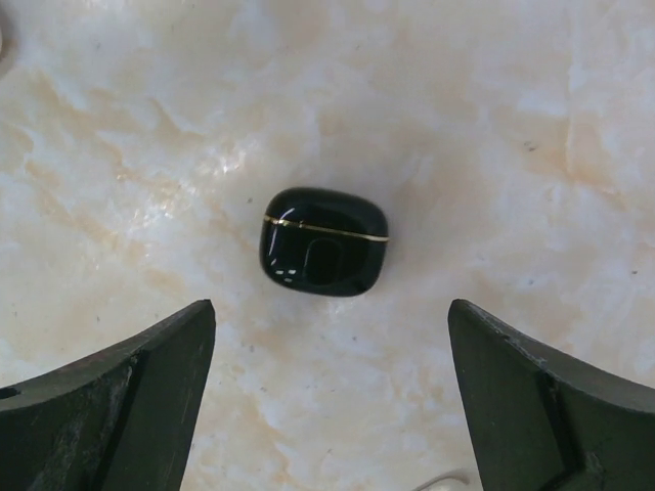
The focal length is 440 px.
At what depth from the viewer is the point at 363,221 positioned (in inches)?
7.21

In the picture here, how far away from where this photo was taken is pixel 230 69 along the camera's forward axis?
186 mm

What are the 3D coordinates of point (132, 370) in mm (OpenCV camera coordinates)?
(-39, 25, 90)

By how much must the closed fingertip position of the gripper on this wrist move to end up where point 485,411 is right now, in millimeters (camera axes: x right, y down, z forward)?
(39, 21, -38)

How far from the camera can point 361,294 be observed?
7.46 inches

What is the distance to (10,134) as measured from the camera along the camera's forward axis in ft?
0.612

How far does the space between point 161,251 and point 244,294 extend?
0.041 m

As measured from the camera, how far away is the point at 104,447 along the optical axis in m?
0.080

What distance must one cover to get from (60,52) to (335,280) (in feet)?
0.474

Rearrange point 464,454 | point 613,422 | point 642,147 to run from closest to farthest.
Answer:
point 613,422
point 642,147
point 464,454

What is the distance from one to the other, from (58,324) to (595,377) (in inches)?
8.37

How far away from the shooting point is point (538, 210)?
0.207 metres

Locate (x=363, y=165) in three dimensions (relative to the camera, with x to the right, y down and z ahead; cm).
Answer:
(1.6, -3.6, 19.8)

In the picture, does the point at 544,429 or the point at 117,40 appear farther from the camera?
the point at 117,40

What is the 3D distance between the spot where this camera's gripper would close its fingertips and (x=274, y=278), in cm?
4.5

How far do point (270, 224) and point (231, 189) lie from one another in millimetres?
29

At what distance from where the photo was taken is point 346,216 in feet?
0.596

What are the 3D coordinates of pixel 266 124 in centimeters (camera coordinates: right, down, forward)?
(-2.6, -5.2, 19.2)

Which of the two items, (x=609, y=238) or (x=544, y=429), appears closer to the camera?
(x=544, y=429)

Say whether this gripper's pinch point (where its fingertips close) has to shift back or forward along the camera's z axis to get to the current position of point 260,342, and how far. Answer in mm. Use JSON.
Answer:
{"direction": "forward", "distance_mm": 63}

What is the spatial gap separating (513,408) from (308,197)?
114mm

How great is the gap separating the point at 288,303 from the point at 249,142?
75 mm

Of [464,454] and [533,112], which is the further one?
[464,454]

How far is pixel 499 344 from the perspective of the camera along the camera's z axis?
0.102m

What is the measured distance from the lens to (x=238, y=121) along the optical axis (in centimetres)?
19.1

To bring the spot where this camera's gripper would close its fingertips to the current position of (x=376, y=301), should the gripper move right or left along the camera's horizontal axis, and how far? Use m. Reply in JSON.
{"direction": "right", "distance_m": 0.022}

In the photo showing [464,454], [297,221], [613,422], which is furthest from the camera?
[464,454]
